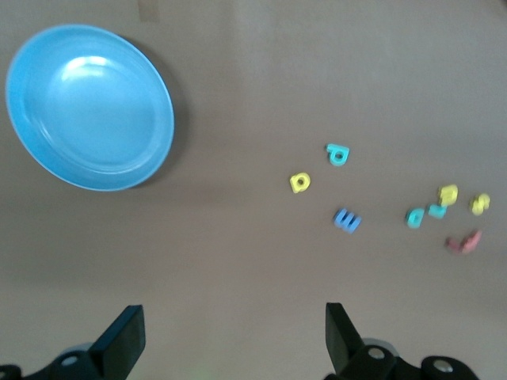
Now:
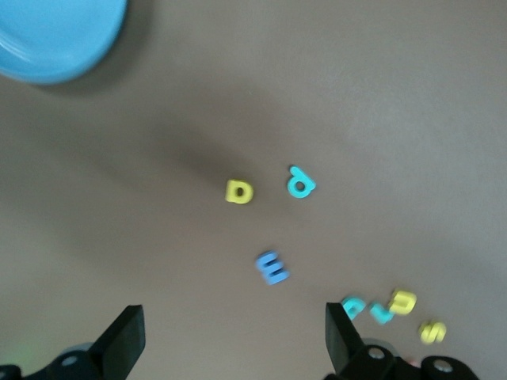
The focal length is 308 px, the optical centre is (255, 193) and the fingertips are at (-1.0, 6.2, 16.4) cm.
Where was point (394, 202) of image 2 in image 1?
[407, 130]
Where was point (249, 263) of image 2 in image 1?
[330, 225]
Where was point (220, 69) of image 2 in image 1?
[248, 109]
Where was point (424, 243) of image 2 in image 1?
[442, 146]
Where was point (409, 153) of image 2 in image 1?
[400, 92]
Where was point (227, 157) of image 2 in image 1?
[281, 163]
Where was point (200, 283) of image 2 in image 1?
[302, 257]
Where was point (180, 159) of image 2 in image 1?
[250, 182]
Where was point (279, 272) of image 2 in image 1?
[353, 220]
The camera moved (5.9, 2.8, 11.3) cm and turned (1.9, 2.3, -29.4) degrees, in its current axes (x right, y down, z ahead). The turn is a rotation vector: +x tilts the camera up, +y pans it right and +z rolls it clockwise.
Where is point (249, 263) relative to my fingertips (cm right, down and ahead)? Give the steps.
In image 1: (330, 225)
Lens distortion: small
Corrected for the turn = (330, 225) rotated by (-1.9, -2.3, 29.4) degrees = (290, 264)
Shift in x = 290 − 249 = 41 px
Pixels from centre = 290 − 255 = 35 px
Depth = (focal length × move right − pixels from centre × move ahead) / shift = (308 × 5.9 − 35 × 11.3) / 41 = (1817.2 − 395.5) / 41 = 1421.7 / 41 = 34.7 cm
Right of the camera = (x − centre x) × depth / focal length = (249 − 255) × 34.7 / 308 = -0.7 cm
Down from the camera = (y − centre y) × depth / focal length = (263 − 193) × 34.7 / 308 = 7.9 cm
Offset = (right, down, depth) − fingertips = (-0.7, 7.9, 34.7) − (-1.0, 6.2, 16.4) = (0.3, 1.7, 18.3) cm
Between the fingers? no
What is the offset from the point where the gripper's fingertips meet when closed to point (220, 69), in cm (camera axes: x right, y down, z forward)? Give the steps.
In image 1: (248, 109)
Lens distortion: small
Corrected for the turn = (248, 109) rotated by (-1.9, -2.3, 29.4) degrees = (275, 124)
Shift in x = 275 − 220 = 55 px
Pixels from centre = 275 − 255 = 20 px
Depth = (focal length × move right − pixels from centre × move ahead) / shift = (308 × 5.9 − 20 × 11.3) / 55 = (1817.2 − 226) / 55 = 1591.2 / 55 = 28.9 cm
Right of the camera = (x − centre x) × depth / focal length = (220 − 255) × 28.9 / 308 = -3.3 cm
Down from the camera = (y − centre y) × depth / focal length = (69 − 193) × 28.9 / 308 = -11.6 cm
Offset = (right, down, depth) − fingertips = (-3.3, -11.6, 28.9) − (-1.0, 6.2, 16.4) = (-2.3, -17.8, 12.5) cm
Between the fingers? no
